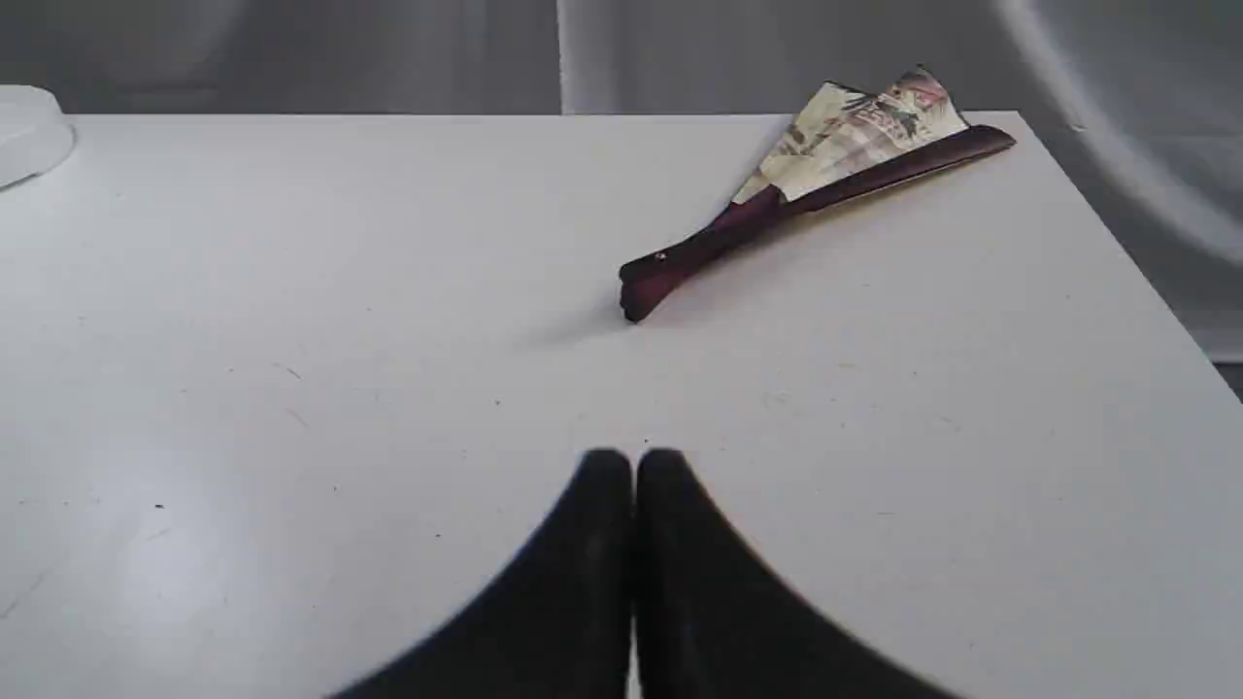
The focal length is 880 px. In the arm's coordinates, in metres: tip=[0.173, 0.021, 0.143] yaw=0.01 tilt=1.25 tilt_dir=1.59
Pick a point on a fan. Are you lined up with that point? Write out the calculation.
Fan: at (825, 185)
Where the gripper would land, going straight down: below the picture
Gap right in the picture: about 0.116 m
Gap up in the picture: about 0.390 m
Picture right, in the arm's axes = (cos(yaw), sin(yaw)) = (cos(0.01), sin(0.01)) = (1.000, 0.010)
Picture up, in the arm's axes = (-sin(yaw), cos(yaw)) = (-0.010, 1.000)
Move = gap right * picture right + gap up * picture up = 0.116 * (1.000, 0.010) + 0.390 * (-0.010, 1.000) = (0.112, 0.391) m
Goal = tip + move = (0.173, 0.021) + (0.112, 0.391) = (0.285, 0.412) m
Length of the move = sqrt(0.112^2 + 0.391^2) = 0.407 m
Lined up (within 0.02 m)? 0.407 >= 0.02, so no
